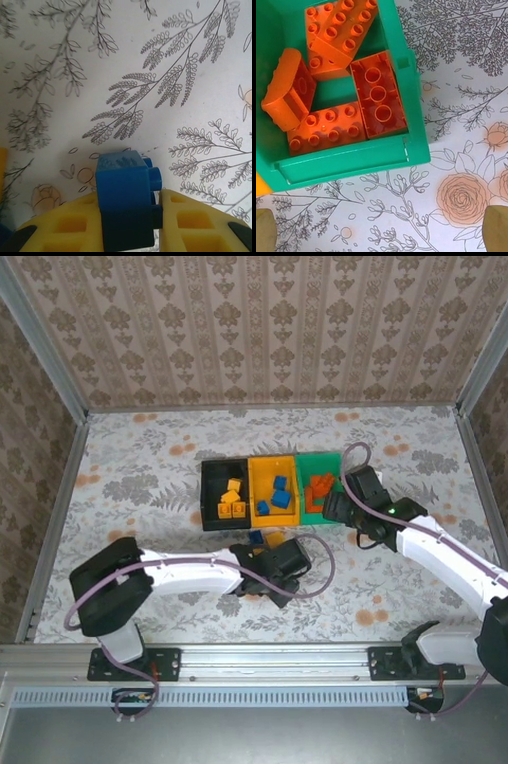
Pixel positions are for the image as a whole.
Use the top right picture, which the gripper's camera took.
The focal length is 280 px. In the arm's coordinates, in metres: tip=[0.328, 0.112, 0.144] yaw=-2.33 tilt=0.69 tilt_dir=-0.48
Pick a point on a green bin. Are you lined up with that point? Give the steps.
Green bin: pixel (346, 161)
Where the gripper would land if lowered vertically: (415, 195)
Gap right in the image ≈ -0.042 m
Gap up in the image ≈ 0.026 m
Image right, in the arm's axes = (cos(yaw), sin(yaw)) = (cos(-2.33), sin(-2.33)) = (-0.688, -0.725)
Image up, in the arm's axes = (-sin(yaw), cos(yaw)) = (0.725, -0.688)
Move = gap right × image right + gap up × image up = -0.042 × (-0.688, -0.725) + 0.026 × (0.725, -0.688) = (0.048, 0.013) m
Goal = tip + move = (0.328, 0.112) + (0.048, 0.013) = (0.376, 0.125) m
Distance to move = √(0.048² + 0.013²) = 0.050 m
Lined up (within 0.02 m)? 0.050 ≥ 0.02, so no
